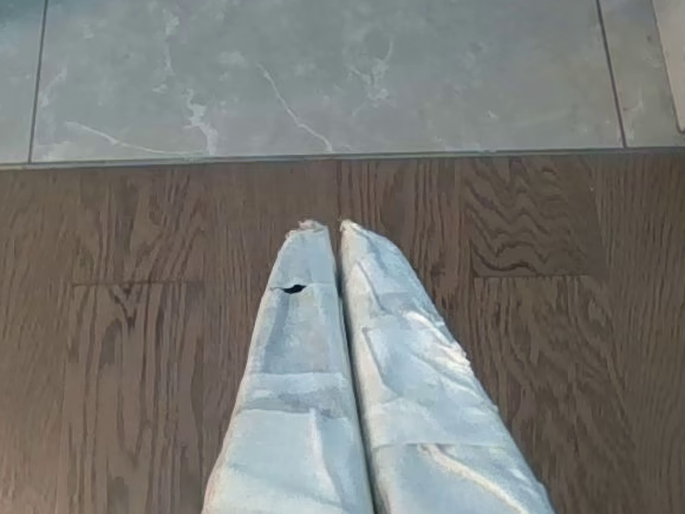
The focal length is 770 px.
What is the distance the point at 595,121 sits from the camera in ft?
2.745

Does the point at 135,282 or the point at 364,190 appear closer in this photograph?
the point at 135,282

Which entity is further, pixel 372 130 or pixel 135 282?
pixel 372 130

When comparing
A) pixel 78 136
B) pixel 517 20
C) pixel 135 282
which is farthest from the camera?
pixel 517 20

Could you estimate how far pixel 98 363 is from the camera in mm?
703

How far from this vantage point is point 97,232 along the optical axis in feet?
2.460

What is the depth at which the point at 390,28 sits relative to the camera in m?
0.863

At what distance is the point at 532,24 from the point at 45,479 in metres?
0.692

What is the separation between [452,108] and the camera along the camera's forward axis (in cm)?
83.1

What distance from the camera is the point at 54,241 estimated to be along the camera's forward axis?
2.438 ft

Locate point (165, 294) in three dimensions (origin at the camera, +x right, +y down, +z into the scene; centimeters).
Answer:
(-17.5, 3.7, 73.2)

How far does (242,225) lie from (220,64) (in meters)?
0.192

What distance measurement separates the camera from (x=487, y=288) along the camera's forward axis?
760 mm

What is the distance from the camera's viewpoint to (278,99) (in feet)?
2.693

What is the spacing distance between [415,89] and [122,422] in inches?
18.03

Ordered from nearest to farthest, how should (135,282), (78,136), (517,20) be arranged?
1. (135,282)
2. (78,136)
3. (517,20)

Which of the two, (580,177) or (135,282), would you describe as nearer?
(135,282)

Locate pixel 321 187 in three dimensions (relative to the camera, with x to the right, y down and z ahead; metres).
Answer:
(-0.025, -0.070, 0.787)

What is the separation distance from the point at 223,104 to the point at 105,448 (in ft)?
1.229

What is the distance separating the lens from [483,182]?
0.801 meters

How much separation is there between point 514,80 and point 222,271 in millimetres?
375

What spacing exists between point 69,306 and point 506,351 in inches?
16.55

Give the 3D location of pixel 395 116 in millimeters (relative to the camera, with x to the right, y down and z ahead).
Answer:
(51, -147, 823)
